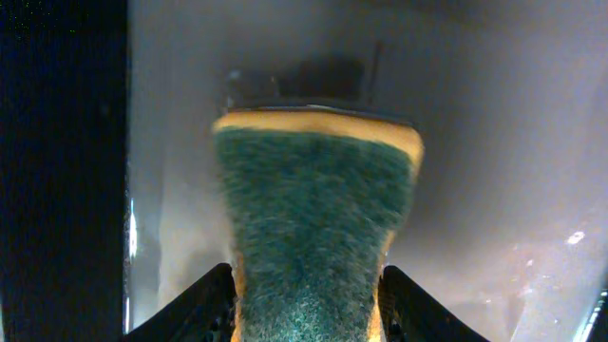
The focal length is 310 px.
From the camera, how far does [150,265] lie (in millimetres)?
111

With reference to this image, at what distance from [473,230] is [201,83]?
0.339 ft

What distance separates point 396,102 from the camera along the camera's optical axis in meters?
0.097

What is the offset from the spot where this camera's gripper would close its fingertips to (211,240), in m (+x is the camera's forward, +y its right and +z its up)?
(0.013, -0.033, 0.009)

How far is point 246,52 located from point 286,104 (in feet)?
0.064

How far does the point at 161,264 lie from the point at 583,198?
149 millimetres

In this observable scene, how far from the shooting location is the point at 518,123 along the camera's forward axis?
98mm

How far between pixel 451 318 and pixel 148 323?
6.1 cm

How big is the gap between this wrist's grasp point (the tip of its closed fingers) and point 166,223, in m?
0.052

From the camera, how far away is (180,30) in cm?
9.2

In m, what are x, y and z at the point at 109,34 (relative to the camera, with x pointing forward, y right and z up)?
(0.085, -0.055, 0.038)

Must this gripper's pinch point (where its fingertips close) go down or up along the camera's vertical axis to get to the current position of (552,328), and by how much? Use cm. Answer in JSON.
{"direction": "down", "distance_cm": 2.6}

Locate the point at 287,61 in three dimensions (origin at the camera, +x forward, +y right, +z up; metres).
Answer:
(0.094, -0.006, 0.034)

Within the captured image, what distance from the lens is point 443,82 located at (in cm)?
9.5

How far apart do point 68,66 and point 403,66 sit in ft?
0.300

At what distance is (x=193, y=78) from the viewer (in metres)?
0.096

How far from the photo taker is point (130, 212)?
0.106 m

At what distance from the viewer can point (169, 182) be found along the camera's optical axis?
0.339 feet

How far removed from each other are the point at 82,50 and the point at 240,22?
43mm

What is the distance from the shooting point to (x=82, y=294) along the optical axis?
0.094 m

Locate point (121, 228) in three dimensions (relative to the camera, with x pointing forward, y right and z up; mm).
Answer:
(104, -64, -19)

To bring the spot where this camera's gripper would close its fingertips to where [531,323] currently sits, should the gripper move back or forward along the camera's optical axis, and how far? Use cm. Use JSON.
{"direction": "forward", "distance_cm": 2.0}
